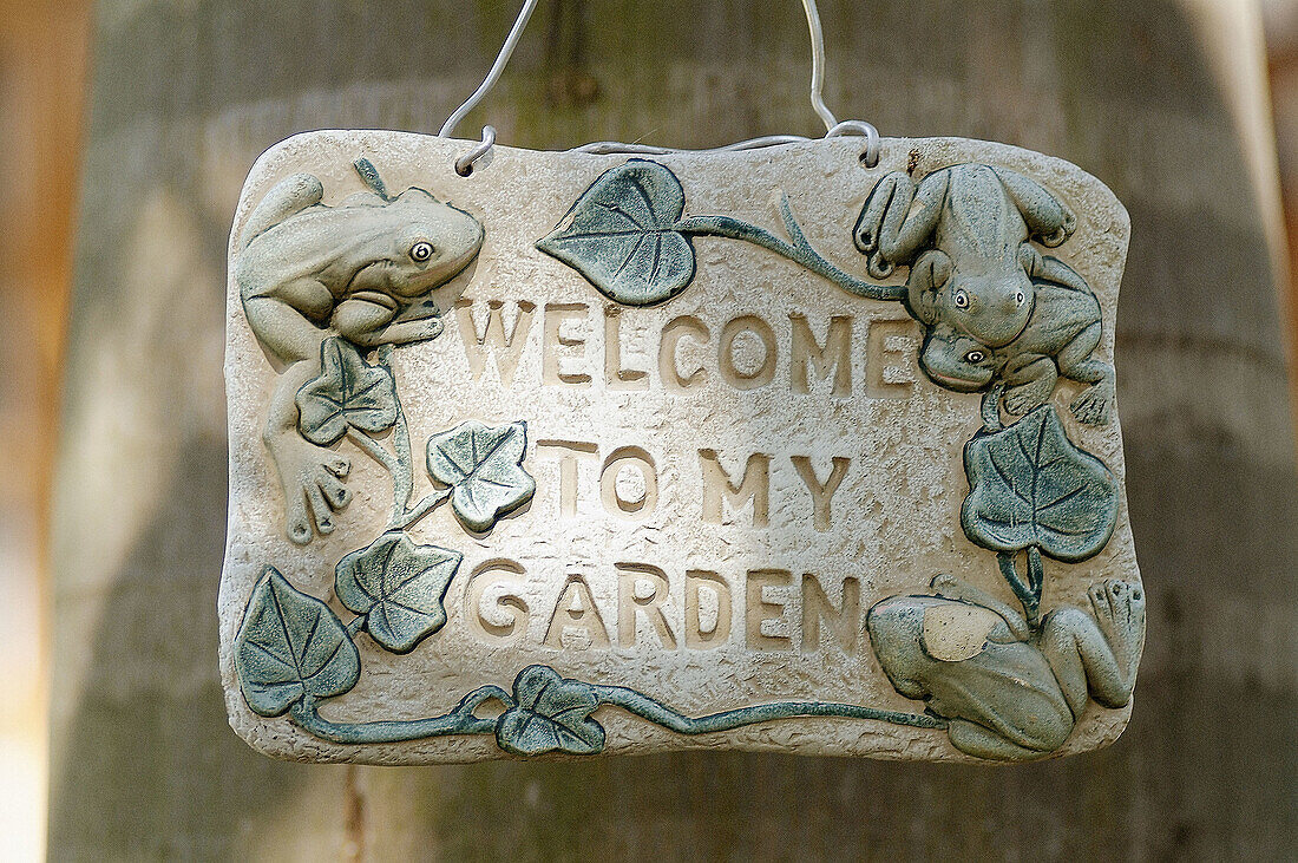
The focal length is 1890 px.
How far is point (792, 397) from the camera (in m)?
0.417
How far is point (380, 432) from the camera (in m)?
0.415
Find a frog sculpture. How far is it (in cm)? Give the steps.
Location: (342, 300)
Edges: (290, 538), (377, 172)
Span in pixels = √((377 − 290)² + (538 − 172)²) = 376 px
Real span ≈ 8.3 cm
Depth = focal length × real span / span in pixels = 1890 × 8.3 / 376 = 41.7 cm
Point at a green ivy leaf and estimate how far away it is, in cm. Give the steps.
Location: (627, 235)
Edges: (607, 171), (650, 303)
Span in pixels = √((650 − 607)² + (303 − 171)²) = 139 px
Real span ≈ 3.1 cm
Depth = focal length × real span / span in pixels = 1890 × 3.1 / 139 = 42.2 cm
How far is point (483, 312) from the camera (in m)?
0.419
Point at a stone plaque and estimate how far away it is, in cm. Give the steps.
Location: (675, 456)
Edges: (234, 449), (1123, 469)
Span in pixels = √((1123 − 234)² + (469 − 449)²) = 889 px
Real span ≈ 19.6 cm
Depth = focal length × real span / span in pixels = 1890 × 19.6 / 889 = 41.7 cm
